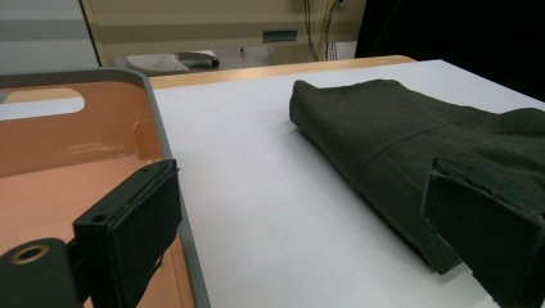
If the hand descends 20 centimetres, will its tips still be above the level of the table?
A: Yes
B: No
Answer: B
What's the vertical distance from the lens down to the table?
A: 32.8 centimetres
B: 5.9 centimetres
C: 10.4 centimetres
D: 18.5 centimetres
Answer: D
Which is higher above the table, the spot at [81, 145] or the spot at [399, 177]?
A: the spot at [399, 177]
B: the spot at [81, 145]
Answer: A
